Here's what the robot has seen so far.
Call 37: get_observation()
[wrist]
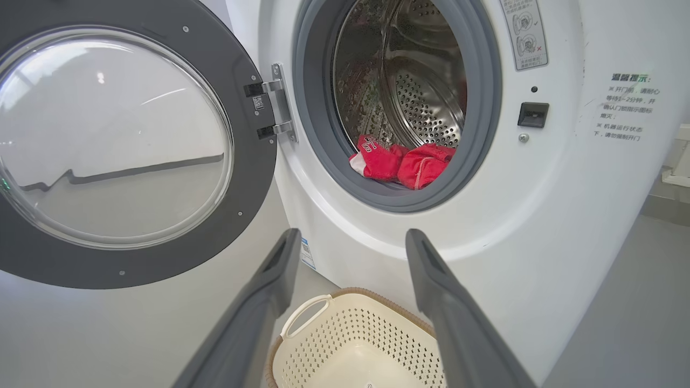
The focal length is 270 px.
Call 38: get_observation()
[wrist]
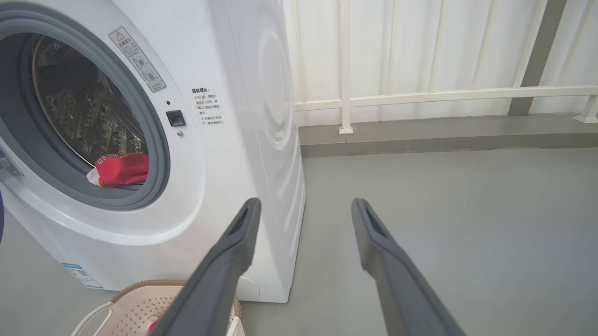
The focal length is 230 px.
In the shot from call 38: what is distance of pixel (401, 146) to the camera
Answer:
102.4 centimetres
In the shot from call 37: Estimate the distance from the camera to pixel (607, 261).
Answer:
22.2 centimetres
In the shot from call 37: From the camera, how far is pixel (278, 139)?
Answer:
52.4 centimetres
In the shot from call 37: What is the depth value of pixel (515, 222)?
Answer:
27.3 centimetres
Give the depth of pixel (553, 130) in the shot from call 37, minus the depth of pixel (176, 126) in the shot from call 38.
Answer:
-9.2 centimetres
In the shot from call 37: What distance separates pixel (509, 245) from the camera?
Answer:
28.3 centimetres
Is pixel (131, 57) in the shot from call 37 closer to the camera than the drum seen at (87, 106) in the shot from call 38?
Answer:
yes
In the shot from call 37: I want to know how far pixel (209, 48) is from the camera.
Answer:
39.0 centimetres
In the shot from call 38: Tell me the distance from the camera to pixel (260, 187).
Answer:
35.9 centimetres
